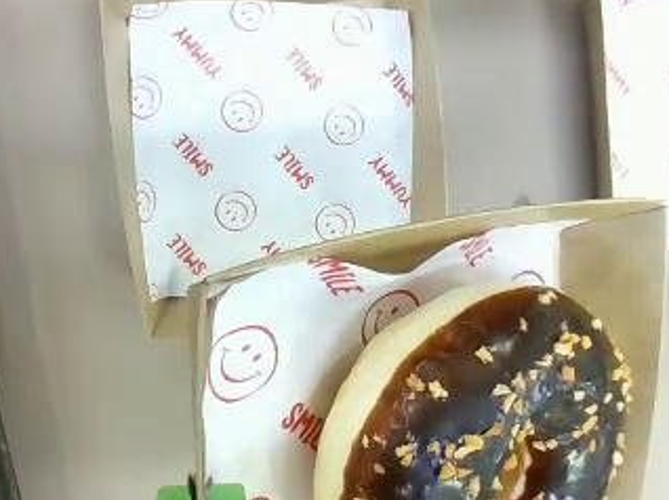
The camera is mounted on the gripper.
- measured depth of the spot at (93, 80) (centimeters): 30.8
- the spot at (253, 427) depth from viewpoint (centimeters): 15.8
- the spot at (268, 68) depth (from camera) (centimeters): 31.9
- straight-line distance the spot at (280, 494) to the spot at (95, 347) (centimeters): 18.9
